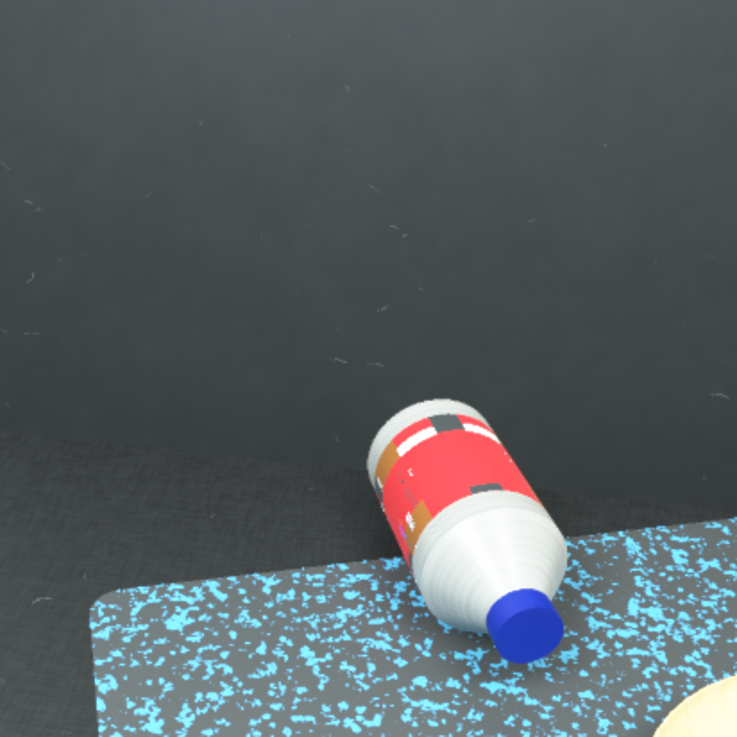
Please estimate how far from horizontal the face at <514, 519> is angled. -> 38 deg
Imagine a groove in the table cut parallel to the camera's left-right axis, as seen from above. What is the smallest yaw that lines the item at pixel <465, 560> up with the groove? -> 76 deg
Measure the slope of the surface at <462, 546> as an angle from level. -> 54 deg
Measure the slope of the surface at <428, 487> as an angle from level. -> 41 deg
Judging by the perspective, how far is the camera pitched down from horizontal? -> 27 deg
